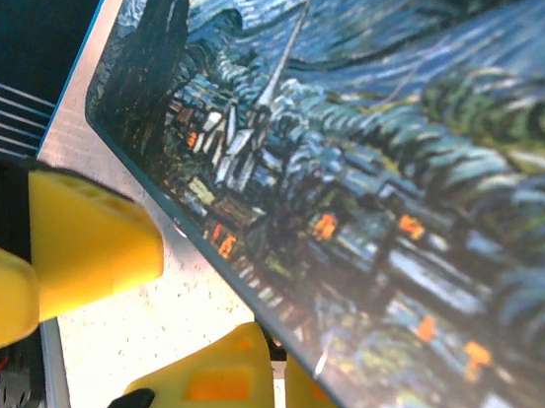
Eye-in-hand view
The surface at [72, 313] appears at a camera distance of 293 mm.
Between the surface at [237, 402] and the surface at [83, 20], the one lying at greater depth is the surface at [83, 20].
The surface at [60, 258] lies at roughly 137 mm from the camera.
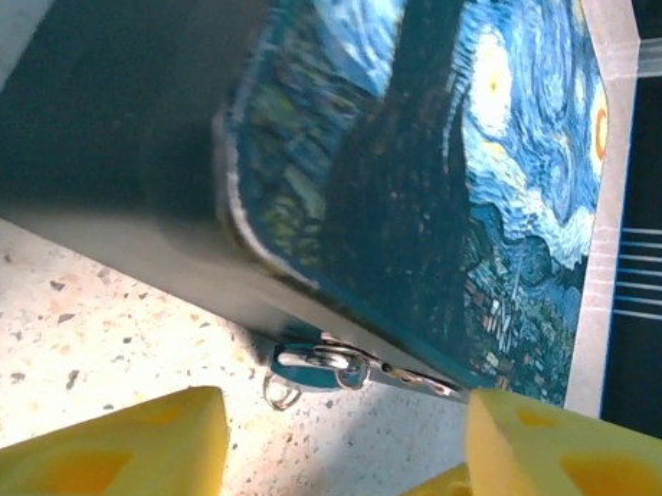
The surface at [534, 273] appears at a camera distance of 153 mm.
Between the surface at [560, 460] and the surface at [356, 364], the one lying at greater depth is the surface at [356, 364].
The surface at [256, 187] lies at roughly 66 mm from the camera.
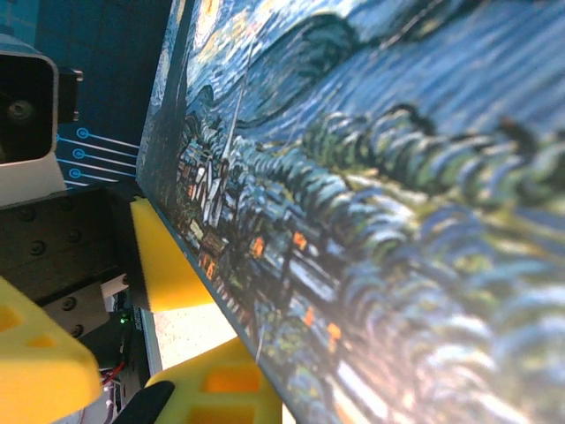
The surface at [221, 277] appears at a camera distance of 83 mm.
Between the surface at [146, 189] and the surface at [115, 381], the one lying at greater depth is the surface at [115, 381].
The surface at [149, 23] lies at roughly 539 mm from the camera.
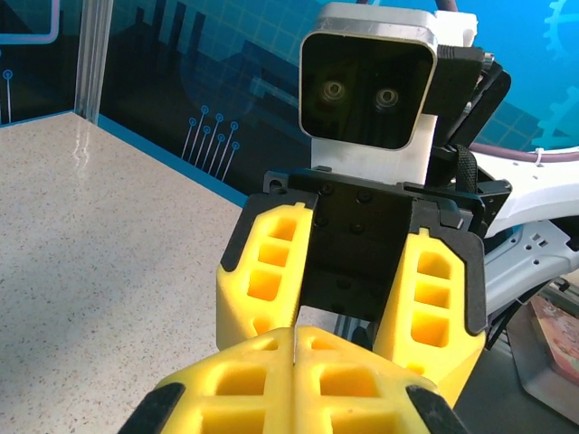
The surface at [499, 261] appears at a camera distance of 400 mm.
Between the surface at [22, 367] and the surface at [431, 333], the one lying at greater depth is the surface at [22, 367].
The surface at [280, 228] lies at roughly 130 mm from the camera.
